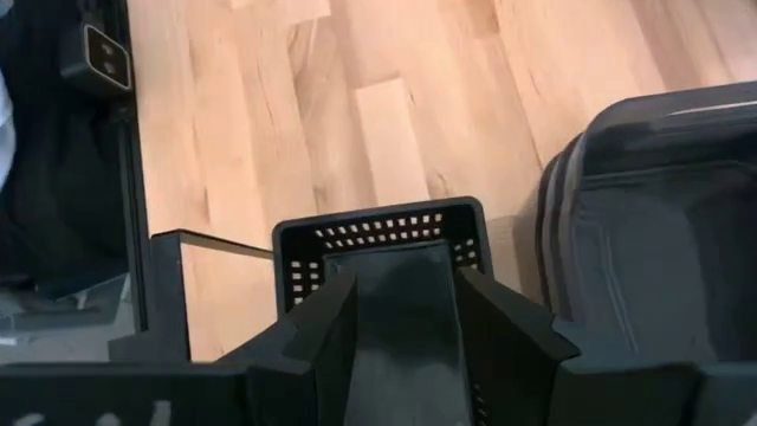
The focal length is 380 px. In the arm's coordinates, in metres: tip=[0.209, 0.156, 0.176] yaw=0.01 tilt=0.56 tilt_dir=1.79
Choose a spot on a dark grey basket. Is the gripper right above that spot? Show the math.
Dark grey basket: at (662, 238)
Where the gripper would land: (420, 284)
Gap right in the image ≈ 0.174 m
Gap up in the image ≈ 0.033 m
Image right, in the arm's axes = (cos(yaw), sin(yaw)) = (cos(0.01), sin(0.01)) = (1.000, 0.010)
Image up, in the arm's axes = (-sin(yaw), cos(yaw)) = (-0.010, 1.000)
Move = gap right × image right + gap up × image up = 0.174 × (1.000, 0.010) + 0.033 × (-0.010, 1.000) = (0.174, 0.035) m
Goal = tip + move = (0.209, 0.156) + (0.174, 0.035) = (0.383, 0.191) m
Distance to move = √(0.174² + 0.035²) = 0.177 m
Lined up (within 0.02 m)? 0.177 ≥ 0.02, so no
